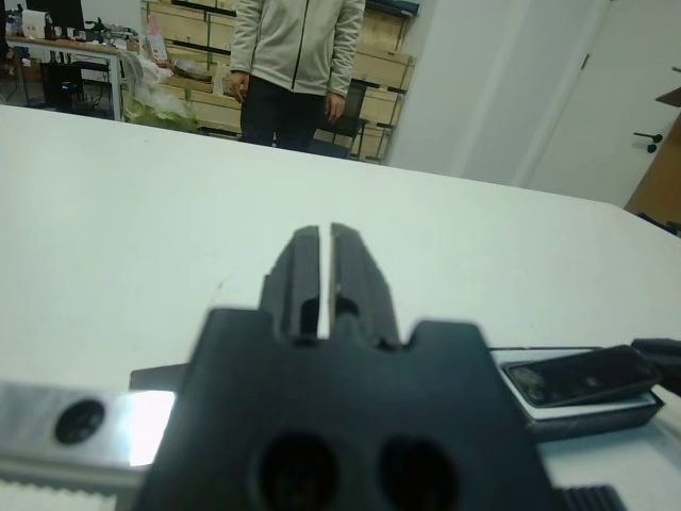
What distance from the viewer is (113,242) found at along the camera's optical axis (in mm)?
266

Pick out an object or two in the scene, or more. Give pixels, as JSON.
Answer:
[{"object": "person", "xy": [298, 65]}]

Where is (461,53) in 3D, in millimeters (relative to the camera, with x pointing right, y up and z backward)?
(973, 1454, -2224)

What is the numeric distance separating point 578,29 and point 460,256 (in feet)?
8.85

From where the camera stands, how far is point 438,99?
7.794 ft

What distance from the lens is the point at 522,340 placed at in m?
0.24

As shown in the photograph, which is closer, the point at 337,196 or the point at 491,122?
the point at 337,196

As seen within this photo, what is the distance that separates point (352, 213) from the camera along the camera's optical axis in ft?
1.40

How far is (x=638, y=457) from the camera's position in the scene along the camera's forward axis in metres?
0.17

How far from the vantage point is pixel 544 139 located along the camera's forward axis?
2.31 m

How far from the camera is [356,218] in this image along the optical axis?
41.1 centimetres

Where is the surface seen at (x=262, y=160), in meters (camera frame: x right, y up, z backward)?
(-0.117, 0.183, -0.589)

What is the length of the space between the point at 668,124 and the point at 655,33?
0.53 m

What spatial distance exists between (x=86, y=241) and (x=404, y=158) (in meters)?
2.63

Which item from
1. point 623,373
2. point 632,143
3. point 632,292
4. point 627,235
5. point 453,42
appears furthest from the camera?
point 453,42

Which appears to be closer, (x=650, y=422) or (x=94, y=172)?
(x=650, y=422)

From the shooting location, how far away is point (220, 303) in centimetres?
22.2

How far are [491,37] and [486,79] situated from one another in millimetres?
258
